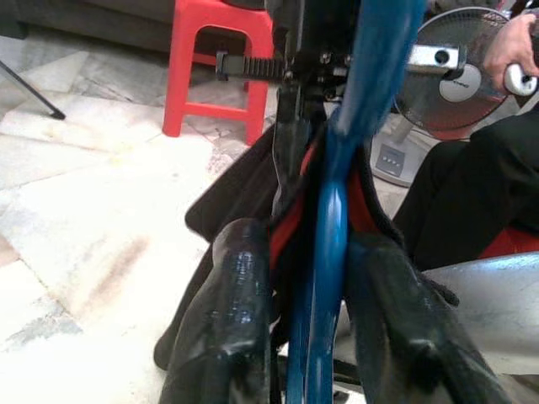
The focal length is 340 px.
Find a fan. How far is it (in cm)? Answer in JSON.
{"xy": [436, 104], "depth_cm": 102.8}
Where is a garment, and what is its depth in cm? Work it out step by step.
Pixel: (474, 188)
Endpoints: (456, 141), (493, 238)
Size in pixels = √((493 − 456)² + (238 − 141)²) = 104 px
Real size ≈ 18.9 cm
Distance from the camera = focal length × real size / size in pixels = 340 × 18.9 / 104 = 61.8 cm
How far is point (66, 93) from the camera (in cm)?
113.9
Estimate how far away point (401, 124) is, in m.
1.260
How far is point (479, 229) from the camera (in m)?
0.610
